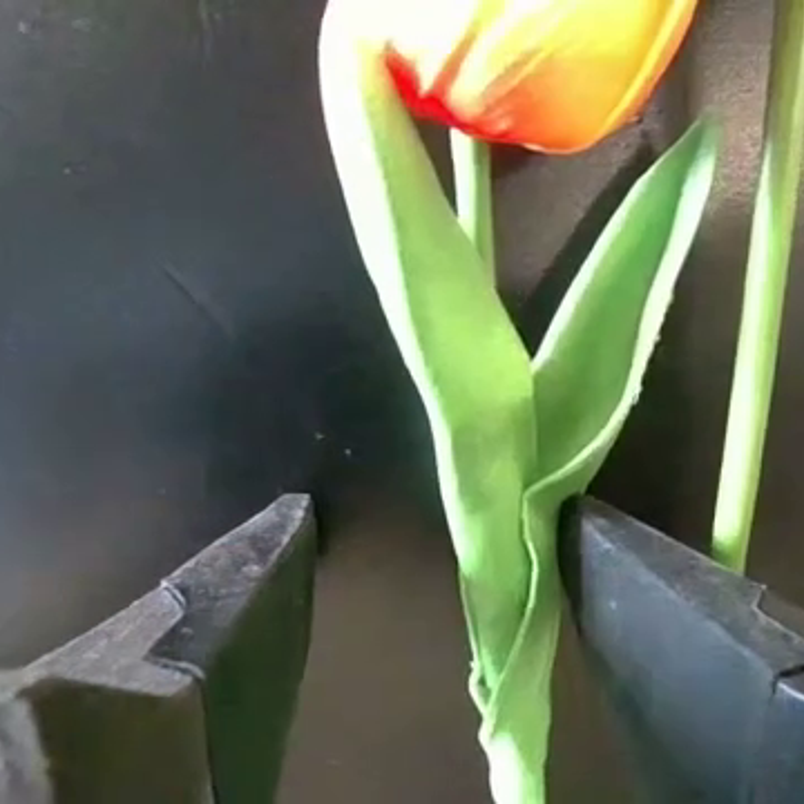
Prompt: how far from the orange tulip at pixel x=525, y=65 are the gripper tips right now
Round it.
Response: 7 centimeters from the fingertips.

